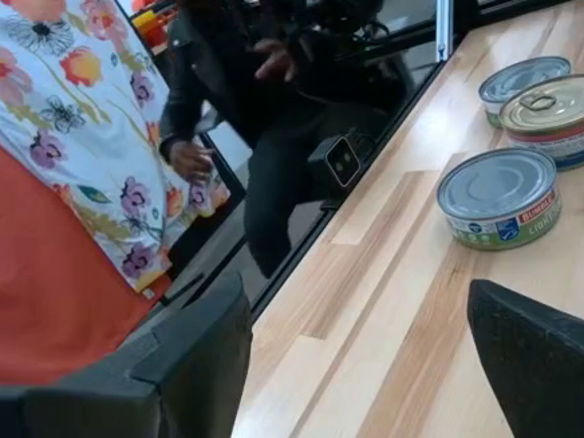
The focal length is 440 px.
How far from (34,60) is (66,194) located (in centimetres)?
31.3

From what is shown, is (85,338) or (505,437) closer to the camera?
(505,437)

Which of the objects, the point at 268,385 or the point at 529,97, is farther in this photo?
the point at 529,97

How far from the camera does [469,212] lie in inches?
11.29

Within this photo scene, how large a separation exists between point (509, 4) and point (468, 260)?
512 millimetres

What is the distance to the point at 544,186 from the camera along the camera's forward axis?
0.888 feet

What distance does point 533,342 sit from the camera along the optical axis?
0.245ft

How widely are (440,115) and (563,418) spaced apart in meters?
0.447

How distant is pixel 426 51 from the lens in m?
0.649

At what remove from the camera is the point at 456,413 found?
0.708 feet

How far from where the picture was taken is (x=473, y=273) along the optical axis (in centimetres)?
27.9

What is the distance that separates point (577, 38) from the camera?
44.2 cm

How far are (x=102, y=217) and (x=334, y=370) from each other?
96.8cm

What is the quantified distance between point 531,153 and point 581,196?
4.5 centimetres

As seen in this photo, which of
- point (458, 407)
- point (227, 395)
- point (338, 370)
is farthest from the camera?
point (338, 370)

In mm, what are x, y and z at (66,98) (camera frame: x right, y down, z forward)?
(-536, -287, 1072)

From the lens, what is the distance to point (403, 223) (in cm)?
36.0

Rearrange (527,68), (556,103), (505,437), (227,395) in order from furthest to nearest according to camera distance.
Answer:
(527,68) → (556,103) → (505,437) → (227,395)

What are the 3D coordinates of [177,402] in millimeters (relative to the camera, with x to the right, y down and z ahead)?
(-17, 28, 68)

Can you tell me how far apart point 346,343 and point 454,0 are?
2.008ft

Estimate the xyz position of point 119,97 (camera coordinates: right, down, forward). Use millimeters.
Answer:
(-443, -316, 1158)

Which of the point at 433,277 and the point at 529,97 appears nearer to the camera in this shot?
the point at 433,277

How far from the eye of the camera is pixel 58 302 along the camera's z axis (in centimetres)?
104.7
